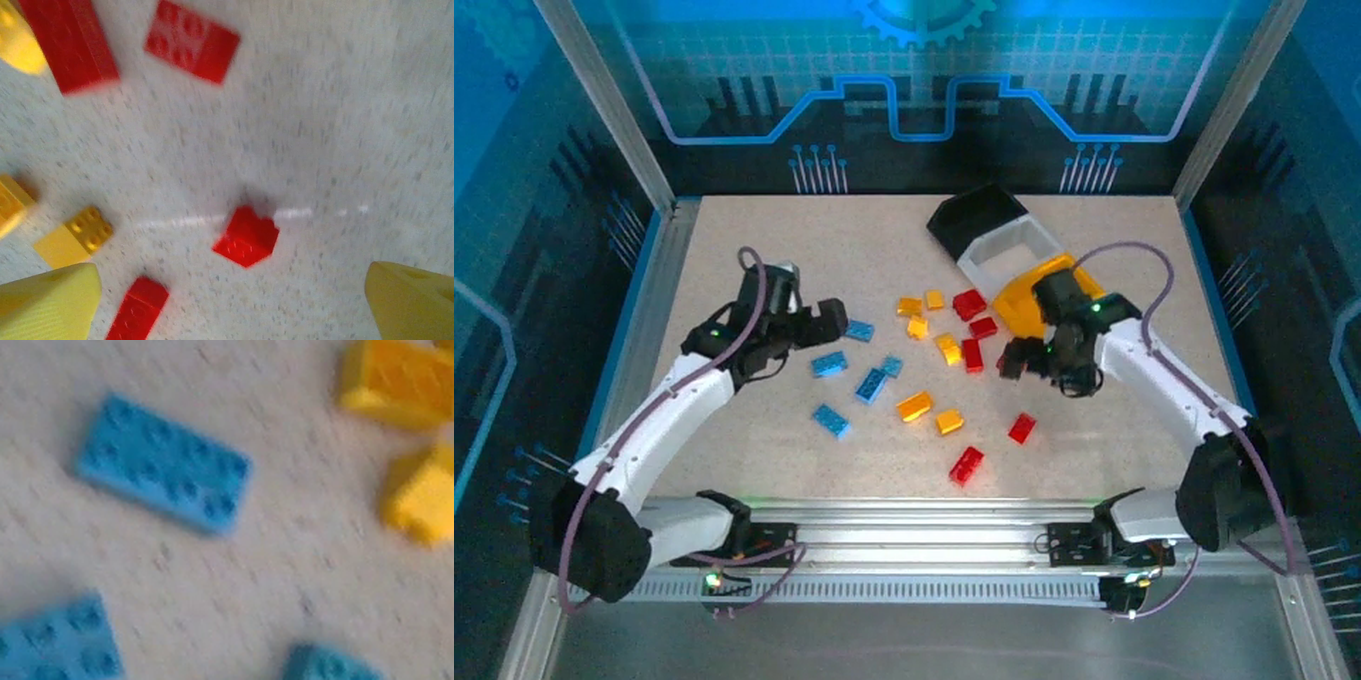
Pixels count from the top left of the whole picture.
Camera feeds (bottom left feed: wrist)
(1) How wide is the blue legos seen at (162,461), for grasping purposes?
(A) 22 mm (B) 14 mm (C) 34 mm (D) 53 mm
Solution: C
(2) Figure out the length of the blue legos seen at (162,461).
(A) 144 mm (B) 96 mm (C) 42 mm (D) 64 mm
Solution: D
